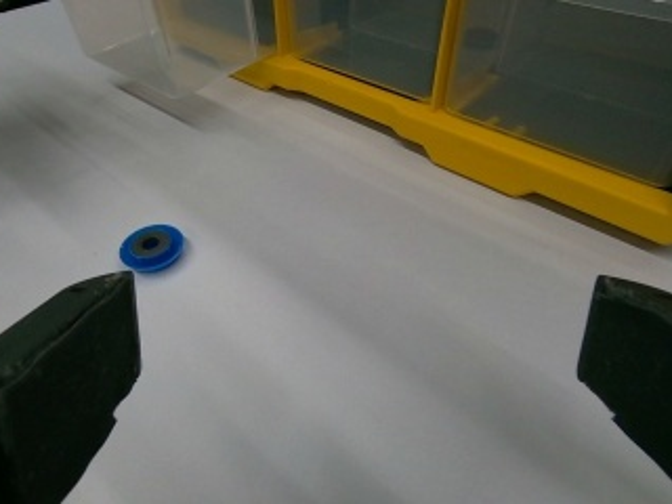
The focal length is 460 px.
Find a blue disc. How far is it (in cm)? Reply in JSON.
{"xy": [150, 250], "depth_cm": 20.9}
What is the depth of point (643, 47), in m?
0.177
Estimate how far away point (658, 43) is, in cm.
17.3
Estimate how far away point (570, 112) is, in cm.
20.9
